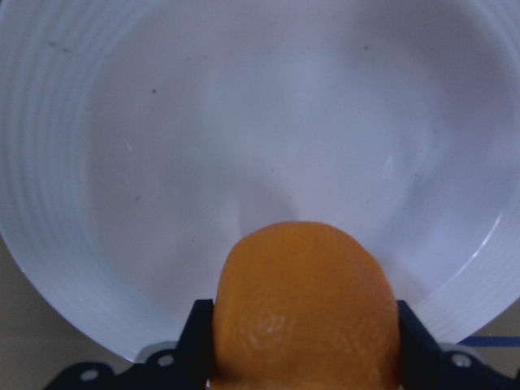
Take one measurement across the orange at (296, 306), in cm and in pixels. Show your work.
Actual size ~ 6.1 cm
Edges: (214, 306), (396, 306)
Size in the image = 396 - 214 = 182 px
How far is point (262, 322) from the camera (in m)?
0.113
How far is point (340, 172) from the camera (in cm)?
16.1
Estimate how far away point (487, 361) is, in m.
0.252
